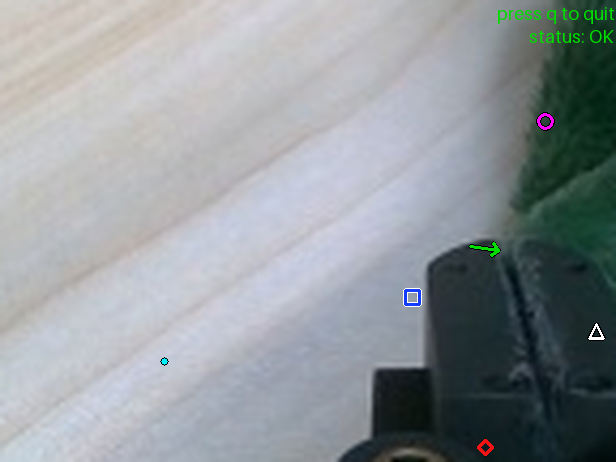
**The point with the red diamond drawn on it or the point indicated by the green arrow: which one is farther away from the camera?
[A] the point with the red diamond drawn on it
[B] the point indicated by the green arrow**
B

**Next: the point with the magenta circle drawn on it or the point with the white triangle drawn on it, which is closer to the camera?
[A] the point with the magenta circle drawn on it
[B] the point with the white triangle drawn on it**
B

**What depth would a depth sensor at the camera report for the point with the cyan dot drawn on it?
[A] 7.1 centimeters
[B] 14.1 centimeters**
B

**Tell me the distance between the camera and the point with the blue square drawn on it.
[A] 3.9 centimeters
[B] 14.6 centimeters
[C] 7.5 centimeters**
B

